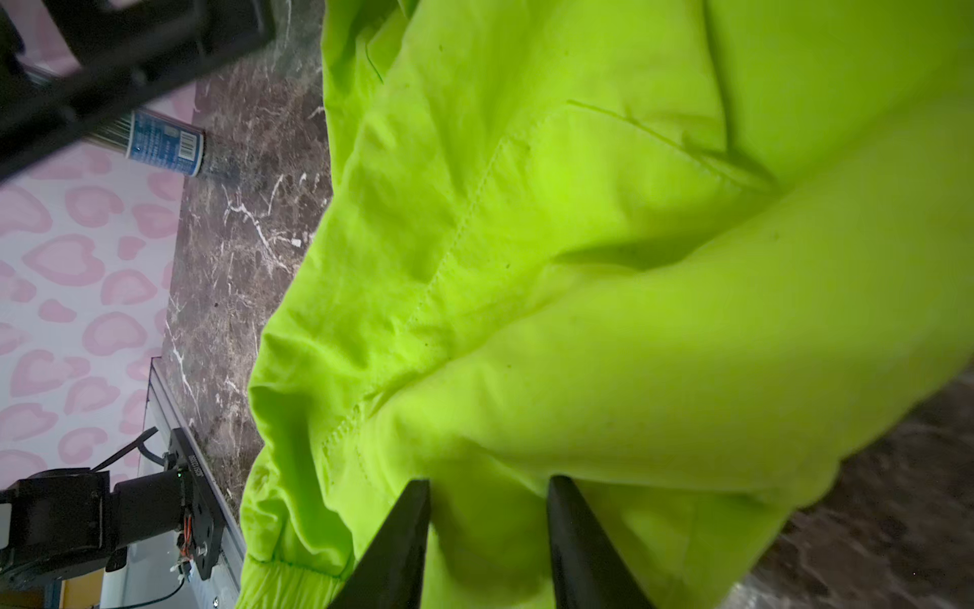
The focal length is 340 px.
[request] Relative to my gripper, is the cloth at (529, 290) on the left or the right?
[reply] right
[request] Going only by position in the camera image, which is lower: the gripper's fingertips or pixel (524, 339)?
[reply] the gripper's fingertips
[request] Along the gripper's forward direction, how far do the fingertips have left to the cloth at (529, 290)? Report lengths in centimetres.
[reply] 5.3 centimetres
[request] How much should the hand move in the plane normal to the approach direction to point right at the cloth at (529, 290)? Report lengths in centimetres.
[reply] 1.6 centimetres right; 3.6 centimetres up
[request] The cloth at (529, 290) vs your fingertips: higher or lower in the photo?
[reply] higher
